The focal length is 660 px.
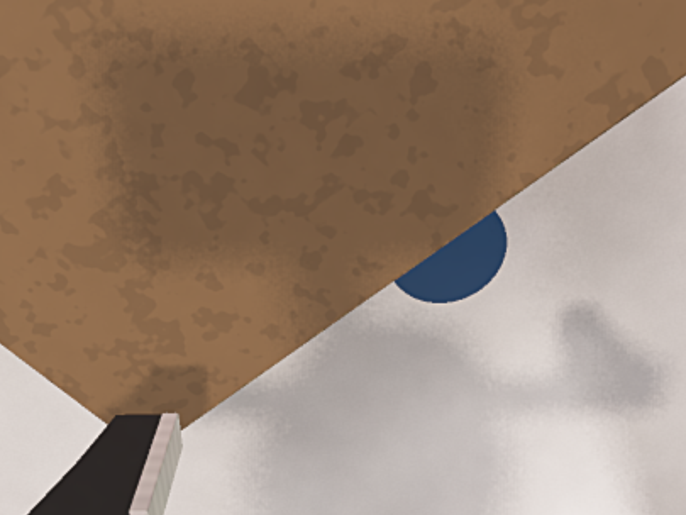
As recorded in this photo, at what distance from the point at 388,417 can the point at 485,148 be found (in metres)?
0.11

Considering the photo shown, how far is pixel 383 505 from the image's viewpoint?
8.23 inches

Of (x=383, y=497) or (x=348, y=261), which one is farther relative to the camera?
(x=383, y=497)

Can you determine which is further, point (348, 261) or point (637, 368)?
point (637, 368)

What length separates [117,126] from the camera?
95 mm

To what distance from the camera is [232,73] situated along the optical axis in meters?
0.09

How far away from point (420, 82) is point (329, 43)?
0.047ft

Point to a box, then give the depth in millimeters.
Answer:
[258, 127], 97 millimeters

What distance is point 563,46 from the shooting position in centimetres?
9.5

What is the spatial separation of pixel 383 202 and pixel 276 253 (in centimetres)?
1.9

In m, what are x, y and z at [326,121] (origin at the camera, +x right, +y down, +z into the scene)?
(-0.002, -0.020, 0.097)

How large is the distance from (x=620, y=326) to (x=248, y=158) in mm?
129

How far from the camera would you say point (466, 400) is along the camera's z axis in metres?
0.19

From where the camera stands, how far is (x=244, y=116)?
9.6cm

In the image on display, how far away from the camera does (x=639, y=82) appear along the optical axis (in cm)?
9.8

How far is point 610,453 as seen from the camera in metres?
0.21

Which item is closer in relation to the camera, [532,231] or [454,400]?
[532,231]

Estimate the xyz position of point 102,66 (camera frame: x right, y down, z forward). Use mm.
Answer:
(-33, -26, 91)
